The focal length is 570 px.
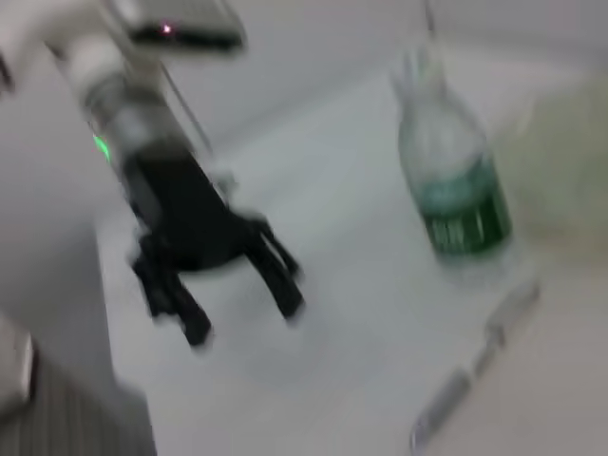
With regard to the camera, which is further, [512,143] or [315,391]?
[512,143]

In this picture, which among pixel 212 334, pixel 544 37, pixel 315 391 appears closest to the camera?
pixel 315 391

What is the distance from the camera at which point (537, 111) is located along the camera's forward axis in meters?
0.620

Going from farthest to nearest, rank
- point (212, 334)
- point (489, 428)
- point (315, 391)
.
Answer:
point (212, 334) > point (315, 391) > point (489, 428)

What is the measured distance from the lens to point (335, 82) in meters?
0.915

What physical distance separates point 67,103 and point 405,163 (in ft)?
1.887

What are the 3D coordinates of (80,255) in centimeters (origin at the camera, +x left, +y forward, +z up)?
(34.6, 87.1, -3.9)

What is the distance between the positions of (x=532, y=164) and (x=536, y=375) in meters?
0.245

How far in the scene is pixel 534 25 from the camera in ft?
2.269

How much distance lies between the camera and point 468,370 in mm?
375

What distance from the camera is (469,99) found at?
714 millimetres

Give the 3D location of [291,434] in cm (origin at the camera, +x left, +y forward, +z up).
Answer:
(1.3, 39.0, -13.8)

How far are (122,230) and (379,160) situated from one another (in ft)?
1.259

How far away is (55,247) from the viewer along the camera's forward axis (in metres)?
0.855

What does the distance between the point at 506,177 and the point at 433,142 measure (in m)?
0.190

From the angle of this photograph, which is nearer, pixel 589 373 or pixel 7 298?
pixel 589 373

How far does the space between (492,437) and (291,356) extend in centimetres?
17.2

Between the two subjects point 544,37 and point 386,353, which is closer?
point 386,353

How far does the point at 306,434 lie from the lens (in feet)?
1.261

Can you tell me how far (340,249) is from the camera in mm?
556

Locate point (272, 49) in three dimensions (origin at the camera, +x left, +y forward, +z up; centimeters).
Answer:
(5.7, 86.1, 26.8)

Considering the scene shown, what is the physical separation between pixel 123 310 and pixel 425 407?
14.96 inches

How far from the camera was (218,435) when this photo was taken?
414 mm
